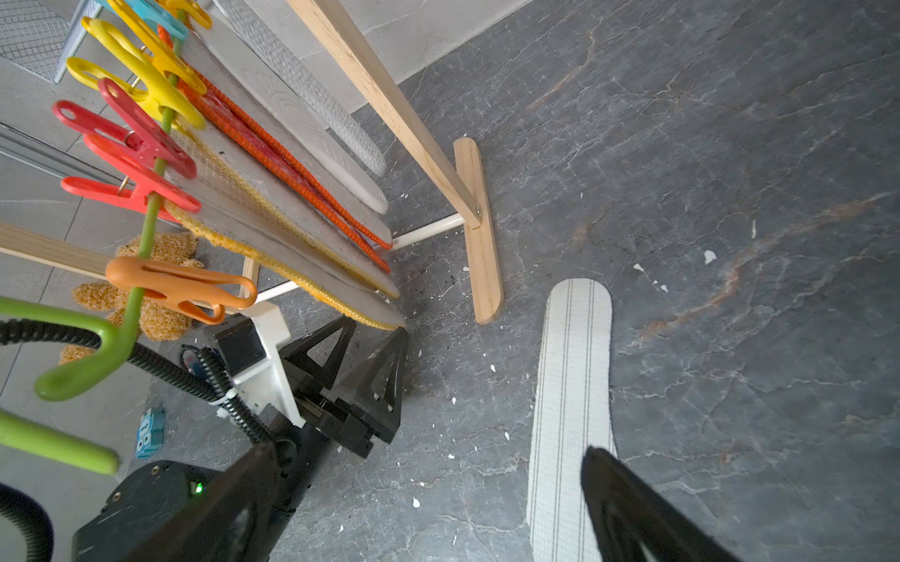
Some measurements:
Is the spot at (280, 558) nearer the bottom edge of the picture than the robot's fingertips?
Yes.

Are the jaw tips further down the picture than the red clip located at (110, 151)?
Yes.

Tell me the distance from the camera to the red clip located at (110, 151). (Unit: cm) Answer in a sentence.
The range from the camera to the red clip located at (110, 151) is 14.5 centimetres.

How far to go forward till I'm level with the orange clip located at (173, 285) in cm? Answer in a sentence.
Along the gripper's pointing direction, the orange clip located at (173, 285) lies ahead of the fingertips by 6.7 centimetres.

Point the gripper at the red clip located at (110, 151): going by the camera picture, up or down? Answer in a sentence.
In the wrist camera image, pointing straight at the red clip located at (110, 151) requires the gripper to move up.

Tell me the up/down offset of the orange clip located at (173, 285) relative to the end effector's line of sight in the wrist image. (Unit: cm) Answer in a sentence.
From the hand camera's perspective, the orange clip located at (173, 285) is offset from the gripper centerline by 2.0 centimetres up.

